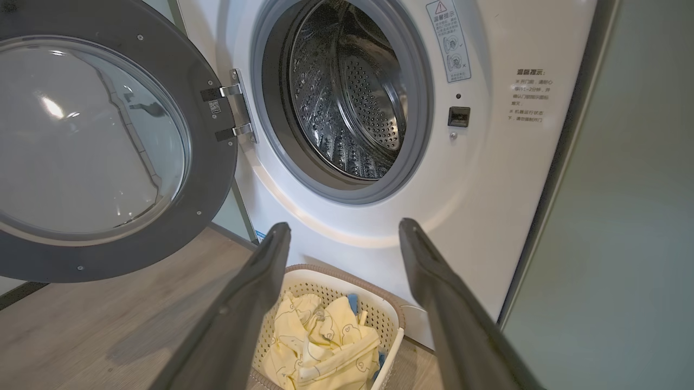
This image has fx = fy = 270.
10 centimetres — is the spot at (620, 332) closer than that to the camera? no
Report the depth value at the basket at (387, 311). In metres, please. I'd say 0.487 metres.
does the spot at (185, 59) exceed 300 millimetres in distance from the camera yes
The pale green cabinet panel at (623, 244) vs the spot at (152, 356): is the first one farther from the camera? no
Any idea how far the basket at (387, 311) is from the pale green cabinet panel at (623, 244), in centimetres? I'd say 35.3 centimetres.
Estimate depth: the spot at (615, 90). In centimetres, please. Depth: 19.6 centimetres.
